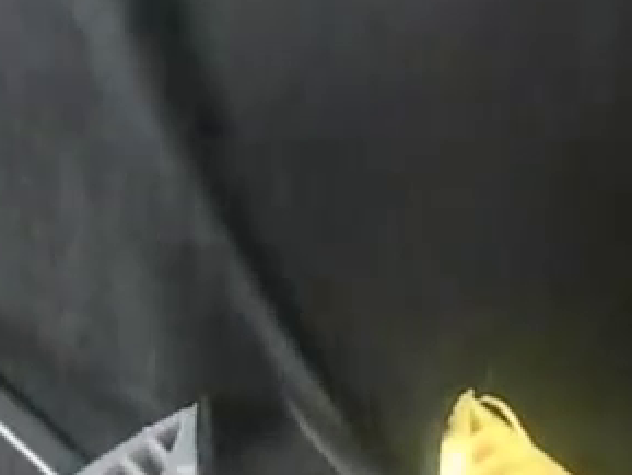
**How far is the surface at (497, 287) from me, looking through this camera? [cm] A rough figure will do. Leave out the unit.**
11

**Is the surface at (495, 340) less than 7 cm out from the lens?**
no

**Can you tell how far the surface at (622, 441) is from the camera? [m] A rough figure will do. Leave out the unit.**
0.12

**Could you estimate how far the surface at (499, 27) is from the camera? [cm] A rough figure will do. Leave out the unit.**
10

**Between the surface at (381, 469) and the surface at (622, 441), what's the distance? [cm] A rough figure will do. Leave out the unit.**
3

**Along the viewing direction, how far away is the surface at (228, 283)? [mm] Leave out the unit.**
112

